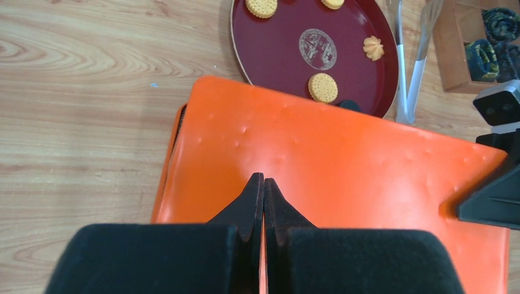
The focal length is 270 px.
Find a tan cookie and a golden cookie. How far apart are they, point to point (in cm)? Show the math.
Tan cookie: pixel (373, 47), depth ≈ 45.8 cm
Golden cookie: pixel (322, 82), depth ≈ 40.0 cm
Offset across the image ≈ 12.8 cm
Depth offset = 45.8 - 40.0 = 5.8 cm
Total distance = √(offset across the image² + depth offset²) = √(12.8² + 5.8²) = 14.1 cm
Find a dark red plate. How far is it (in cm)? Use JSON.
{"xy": [295, 45], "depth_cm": 40.6}
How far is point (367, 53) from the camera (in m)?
0.461
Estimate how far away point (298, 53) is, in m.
0.406
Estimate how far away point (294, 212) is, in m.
0.092
